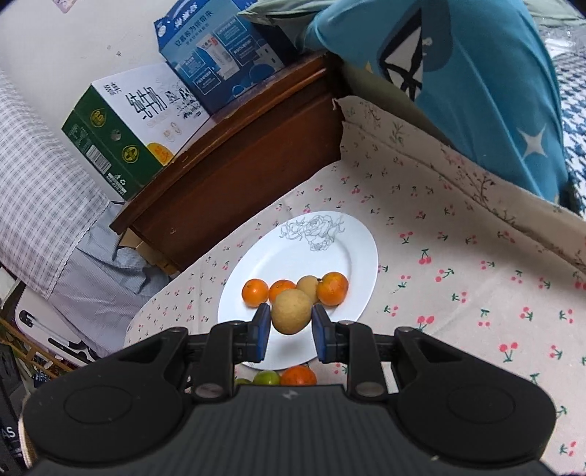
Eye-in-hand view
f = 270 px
how far away is the surface at 263,92 from the camera in this shot
Answer in centimetres.
About 33.7 cm.
What's the extra depth of the surface at 432,80 beyond the surface at 129,375? Answer in centimetres.
About 9.1 cm.
When you look at this photo, can you tell me which of the two, the surface at 289,411 or the surface at 467,235, is positioned farther away from the camera that took it?
The surface at 467,235.
Range to the surface at 428,257? Answer in centimetres.
About 22.9 cm.
Can you tell how far the surface at 79,198 is from the camera? Answer in centimetres.
About 57.5 cm.
